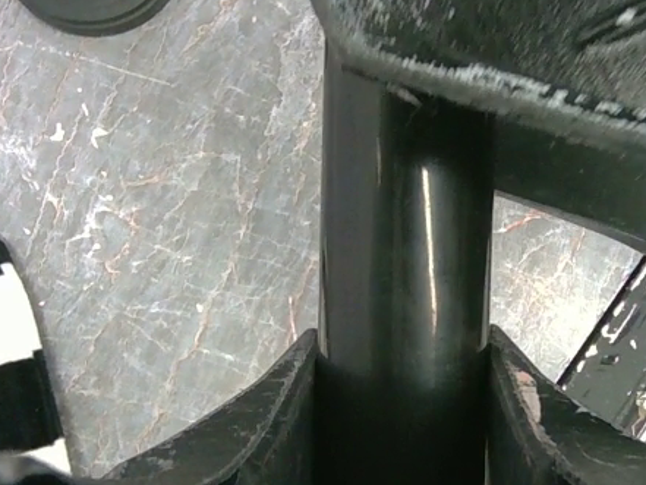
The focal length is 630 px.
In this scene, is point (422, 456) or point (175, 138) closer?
point (422, 456)

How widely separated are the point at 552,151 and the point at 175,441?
0.317 ft

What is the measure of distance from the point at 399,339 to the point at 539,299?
31.9cm

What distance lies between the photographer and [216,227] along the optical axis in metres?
0.413

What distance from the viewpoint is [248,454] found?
7.8cm

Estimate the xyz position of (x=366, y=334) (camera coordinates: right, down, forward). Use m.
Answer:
(0.008, 0.016, 0.108)

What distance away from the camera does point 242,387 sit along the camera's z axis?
0.403m

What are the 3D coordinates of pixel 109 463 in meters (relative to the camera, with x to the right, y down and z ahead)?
(-0.129, 0.135, 0.402)

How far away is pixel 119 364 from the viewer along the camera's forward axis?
1.338ft

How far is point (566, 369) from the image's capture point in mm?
392

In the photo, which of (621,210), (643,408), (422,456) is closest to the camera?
(422,456)

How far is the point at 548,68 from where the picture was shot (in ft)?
0.259

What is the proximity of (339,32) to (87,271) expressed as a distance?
0.362 meters

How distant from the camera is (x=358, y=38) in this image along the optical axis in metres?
0.085

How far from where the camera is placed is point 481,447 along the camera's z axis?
11.0 cm

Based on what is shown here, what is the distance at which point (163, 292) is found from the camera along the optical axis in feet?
1.348

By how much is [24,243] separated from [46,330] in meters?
0.055

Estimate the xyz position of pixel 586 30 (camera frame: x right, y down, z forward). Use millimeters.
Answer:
(34, -27, 78)

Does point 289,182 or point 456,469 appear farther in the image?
point 289,182

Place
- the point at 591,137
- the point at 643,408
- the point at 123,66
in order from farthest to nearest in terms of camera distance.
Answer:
the point at 123,66
the point at 643,408
the point at 591,137

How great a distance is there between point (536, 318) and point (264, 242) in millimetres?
182

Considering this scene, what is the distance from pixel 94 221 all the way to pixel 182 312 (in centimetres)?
7.9

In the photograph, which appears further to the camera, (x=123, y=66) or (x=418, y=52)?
(x=123, y=66)
